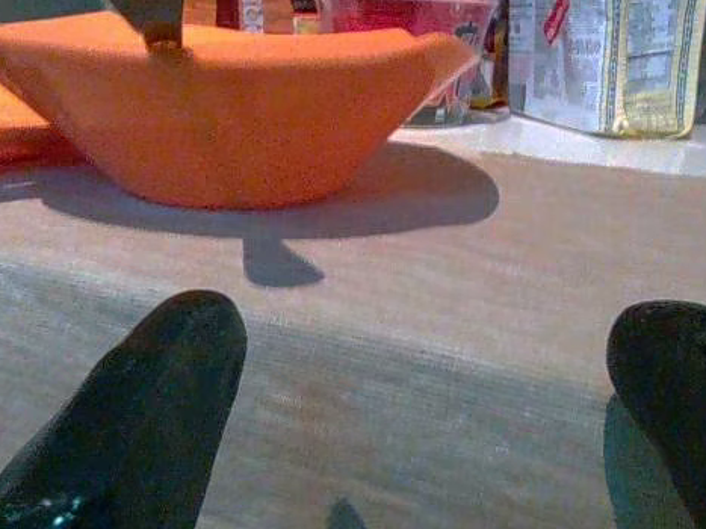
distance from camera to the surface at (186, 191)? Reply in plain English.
Measured from the camera, the surface at (186, 191) is 209mm away.
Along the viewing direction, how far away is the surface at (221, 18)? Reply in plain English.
The surface at (221, 18) appears at a camera distance of 616mm.
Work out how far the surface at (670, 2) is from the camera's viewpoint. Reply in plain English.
The range from the camera to the surface at (670, 2) is 394mm.
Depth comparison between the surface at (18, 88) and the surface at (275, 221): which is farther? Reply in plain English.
Comparing the surface at (18, 88) with the surface at (275, 221), the object at greater depth is the surface at (275, 221).
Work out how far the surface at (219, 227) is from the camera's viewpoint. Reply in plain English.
From the lens, the surface at (219, 227) is about 204mm away.
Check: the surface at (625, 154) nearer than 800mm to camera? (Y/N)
Y
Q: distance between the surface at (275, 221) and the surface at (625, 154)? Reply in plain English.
The Euclidean distance from the surface at (275, 221) to the surface at (625, 154) measures 257mm.
